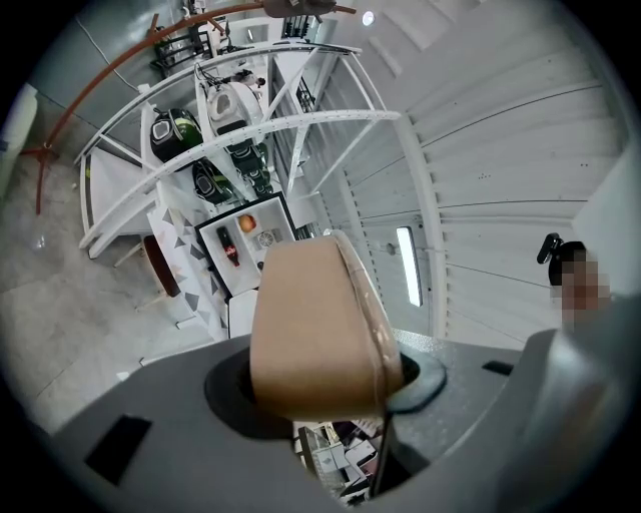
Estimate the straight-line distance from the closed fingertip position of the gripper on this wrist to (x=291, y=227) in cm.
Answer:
66.2

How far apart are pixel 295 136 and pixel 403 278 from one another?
2757mm

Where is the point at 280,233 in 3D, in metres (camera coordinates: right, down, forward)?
(-0.260, -0.121, 0.914)

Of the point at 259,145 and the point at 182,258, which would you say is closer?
the point at 182,258

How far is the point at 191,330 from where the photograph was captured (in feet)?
1.539

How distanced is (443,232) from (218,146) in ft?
7.135

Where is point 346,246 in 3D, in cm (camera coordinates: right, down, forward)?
(1.7, -0.5, 11.1)

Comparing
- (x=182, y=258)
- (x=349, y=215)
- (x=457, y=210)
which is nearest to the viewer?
(x=182, y=258)

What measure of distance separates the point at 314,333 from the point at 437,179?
200.4 cm

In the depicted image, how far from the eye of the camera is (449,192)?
4.206 ft

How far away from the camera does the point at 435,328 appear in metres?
1.888

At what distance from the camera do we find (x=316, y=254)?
0.112 metres

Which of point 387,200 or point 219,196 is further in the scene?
point 387,200

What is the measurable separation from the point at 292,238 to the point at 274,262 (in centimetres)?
64.9

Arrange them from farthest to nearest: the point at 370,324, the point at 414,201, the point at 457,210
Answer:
the point at 414,201 > the point at 457,210 > the point at 370,324

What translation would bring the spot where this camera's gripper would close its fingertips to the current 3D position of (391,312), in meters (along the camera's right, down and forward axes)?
(1.687, 1.410, 3.317)

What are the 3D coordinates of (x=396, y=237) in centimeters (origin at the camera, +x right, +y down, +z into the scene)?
(124.1, -26.1, 240.6)

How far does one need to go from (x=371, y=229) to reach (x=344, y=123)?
2.387 metres

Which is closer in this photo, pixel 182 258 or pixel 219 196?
pixel 182 258

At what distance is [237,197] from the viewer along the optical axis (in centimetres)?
171.4

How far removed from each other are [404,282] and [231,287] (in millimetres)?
2764

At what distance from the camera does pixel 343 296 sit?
0.305 feet

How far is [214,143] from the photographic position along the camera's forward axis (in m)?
0.437

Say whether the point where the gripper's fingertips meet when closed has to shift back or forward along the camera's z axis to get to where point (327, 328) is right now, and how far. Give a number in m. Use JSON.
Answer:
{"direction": "back", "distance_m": 0.030}

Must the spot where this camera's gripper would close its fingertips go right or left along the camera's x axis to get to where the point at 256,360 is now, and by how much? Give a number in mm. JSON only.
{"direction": "left", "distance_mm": 45}

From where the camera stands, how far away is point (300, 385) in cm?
6.2

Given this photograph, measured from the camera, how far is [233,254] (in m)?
0.808
